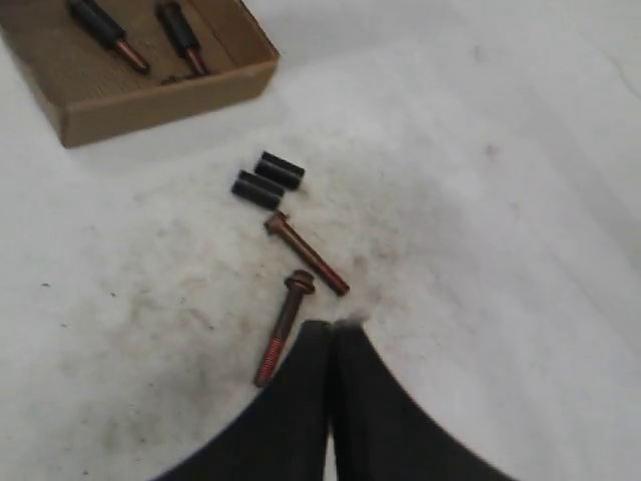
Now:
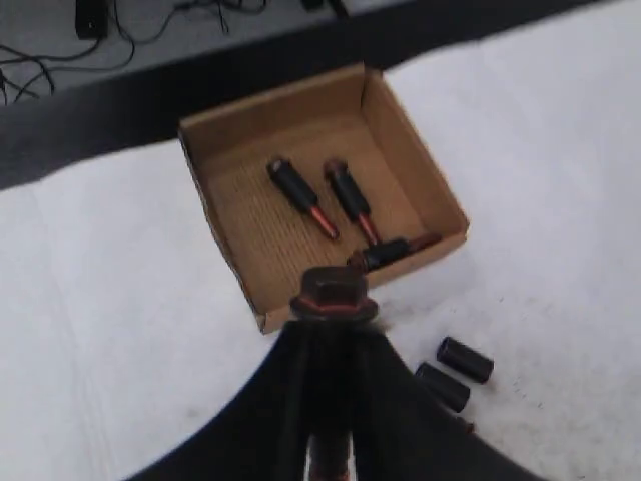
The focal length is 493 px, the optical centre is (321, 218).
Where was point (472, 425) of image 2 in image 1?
[287, 217]
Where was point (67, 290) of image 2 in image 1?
out of view
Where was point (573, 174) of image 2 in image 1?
[366, 39]
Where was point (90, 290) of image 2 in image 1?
out of view
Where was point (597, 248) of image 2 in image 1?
[387, 94]
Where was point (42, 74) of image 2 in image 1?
out of view
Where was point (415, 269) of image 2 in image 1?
[230, 99]
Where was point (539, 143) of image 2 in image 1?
[336, 13]
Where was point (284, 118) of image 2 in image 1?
out of view
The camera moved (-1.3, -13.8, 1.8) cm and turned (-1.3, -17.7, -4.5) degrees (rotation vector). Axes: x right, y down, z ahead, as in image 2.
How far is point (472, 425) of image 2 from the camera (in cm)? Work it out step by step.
In image 1: (287, 217)
Lens distortion: small
With the camera's turn undone = (287, 217) rotated by (1.3, 17.7, 4.5) degrees = (442, 209)
Parallax in y = 209 - 425 = -216 px
Pixels from centre = 209 - 218 = -9 px
Depth = (focal length * move down - pixels from centre * move ahead) / parallax = (493 * (-13.8) - (-9) * 1.8) / (-216) = (-6803.4 - (-16.2)) / (-216) = -6787.2 / (-216) = 31.4 cm
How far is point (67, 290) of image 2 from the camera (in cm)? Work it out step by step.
In image 1: out of view, so can't triangulate
Depth ~ 32.9 cm
